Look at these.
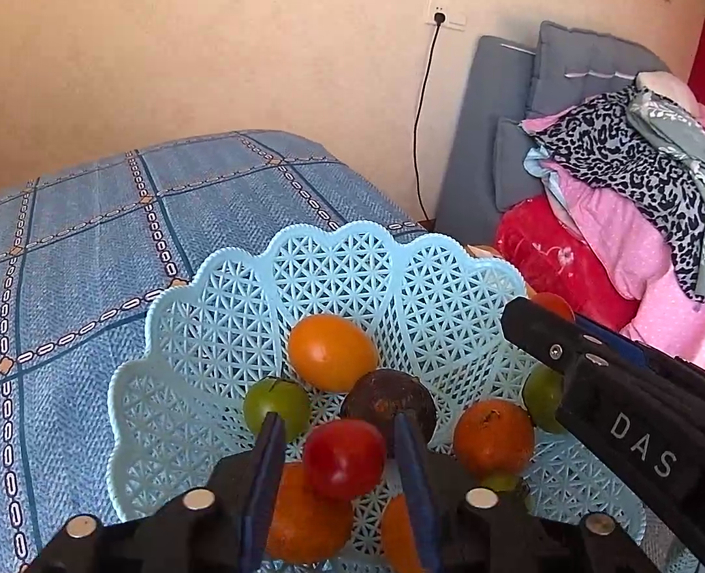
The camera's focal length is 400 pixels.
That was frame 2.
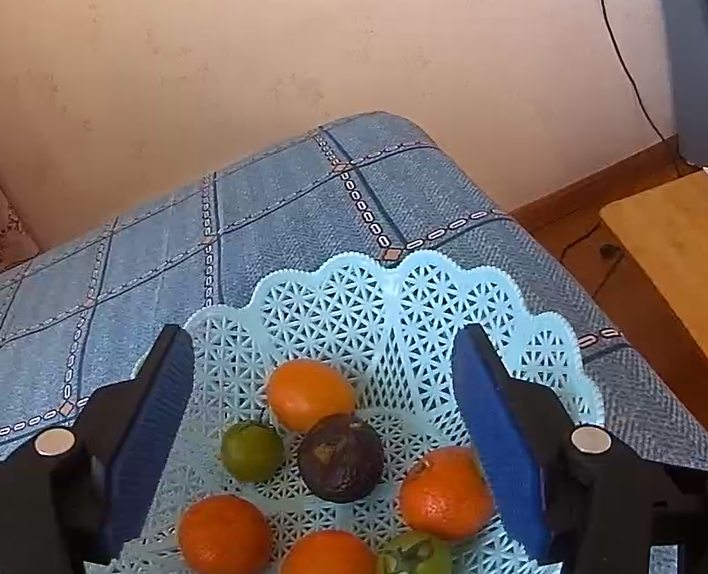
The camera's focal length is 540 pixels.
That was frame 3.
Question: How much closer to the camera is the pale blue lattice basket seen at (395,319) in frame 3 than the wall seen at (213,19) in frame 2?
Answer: 0.520 m

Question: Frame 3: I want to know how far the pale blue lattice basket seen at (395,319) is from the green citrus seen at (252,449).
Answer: ~0.094 m

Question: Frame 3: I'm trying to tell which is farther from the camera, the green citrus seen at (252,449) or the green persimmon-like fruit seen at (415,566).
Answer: the green citrus

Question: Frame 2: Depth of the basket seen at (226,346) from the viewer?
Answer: ~0.177 m

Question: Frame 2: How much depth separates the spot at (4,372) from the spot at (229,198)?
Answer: ~0.139 m

